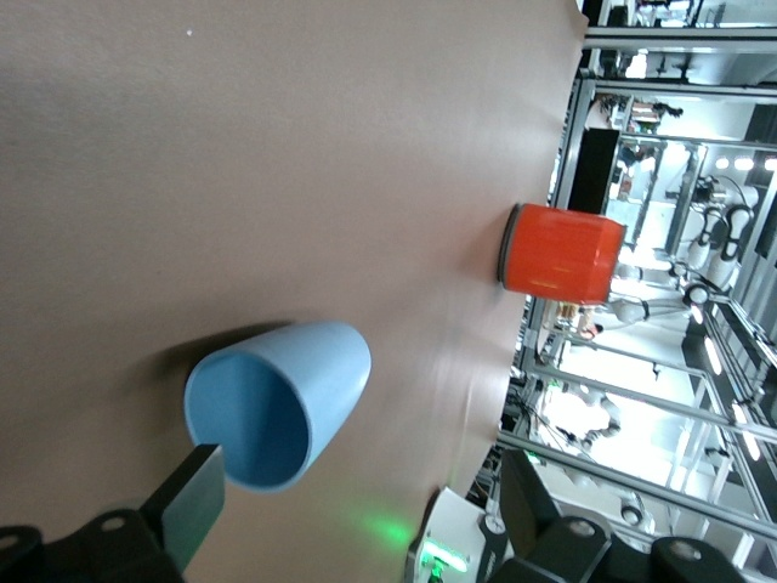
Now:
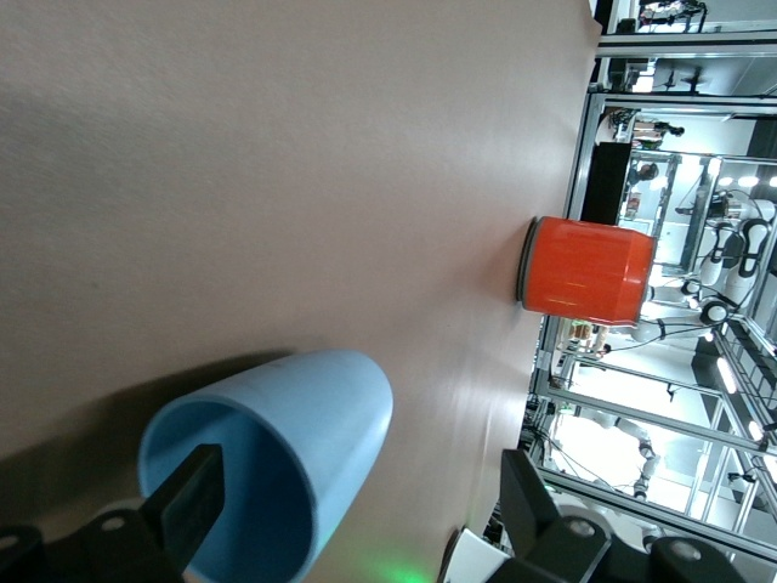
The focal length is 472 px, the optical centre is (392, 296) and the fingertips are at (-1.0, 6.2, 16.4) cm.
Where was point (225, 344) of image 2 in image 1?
[239, 313]
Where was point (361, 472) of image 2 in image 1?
[342, 414]
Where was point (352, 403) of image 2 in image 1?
[338, 360]
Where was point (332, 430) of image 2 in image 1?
[322, 377]
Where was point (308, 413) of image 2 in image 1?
[304, 366]
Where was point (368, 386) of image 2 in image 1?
[350, 349]
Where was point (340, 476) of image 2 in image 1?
[328, 409]
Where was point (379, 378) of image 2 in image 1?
[360, 344]
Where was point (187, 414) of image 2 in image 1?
[217, 365]
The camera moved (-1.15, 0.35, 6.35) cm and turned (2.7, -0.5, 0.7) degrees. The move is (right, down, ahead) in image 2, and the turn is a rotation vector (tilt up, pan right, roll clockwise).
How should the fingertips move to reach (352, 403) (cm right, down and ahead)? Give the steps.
Match in image 1: (338, 360)
Lens distortion: small
Corrected for the turn = (338, 360) rotated by (-2.7, 0.5, -0.7) degrees = (343, 383)
Parallax in y = 383 − 403 = -20 px
Pixels from centre = 383 − 296 = 87 px
Depth = (focal length × move down − pixels from centre × move ahead) ÷ parallax = (472 × 0.35 − 87 × 6.35) ÷ (-20) = (165.2 − 552.45) ÷ (-20) = -387.25 ÷ (-20) = 19.4 cm
Right of the camera = (x − centre x) × depth ÷ focal length = (352 − 392) × 19.4 ÷ 472 = -1.6 cm
Down from the camera = (y − centre y) × depth ÷ focal length = (403 − 296) × 19.4 ÷ 472 = 4.4 cm
From the fingertips = (right, down, depth) − fingertips = (-1.6, 4.4, 19.4) − (-1.0, 6.2, 16.4) = (-0.6, -1.8, 3.0) cm
Between the fingers? no
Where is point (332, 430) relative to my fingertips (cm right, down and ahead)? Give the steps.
Match in image 1: (322, 377)
Lens distortion: small
Corrected for the turn = (322, 377) rotated by (-2.7, 0.5, -0.7) degrees = (327, 401)
Parallax in y = 401 − 430 = -29 px
Pixels from centre = 401 − 296 = 105 px
Depth = (focal length × move down − pixels from centre × move ahead) ÷ parallax = (472 × 0.35 − 105 × 6.35) ÷ (-29) = (165.2 − 666.75) ÷ (-29) = -501.55 ÷ (-29) = 17.3 cm
Right of the camera = (x − centre x) × depth ÷ focal length = (332 − 392) × 17.3 ÷ 472 = -2.2 cm
Down from the camera = (y − centre y) × depth ÷ focal length = (430 − 296) × 17.3 ÷ 472 = 4.9 cm
From the fingertips = (right, down, depth) − fingertips = (-2.2, 4.9, 17.3) − (-1.0, 6.2, 16.4) = (-1.2, -1.3, 0.9) cm
Between the fingers? maybe
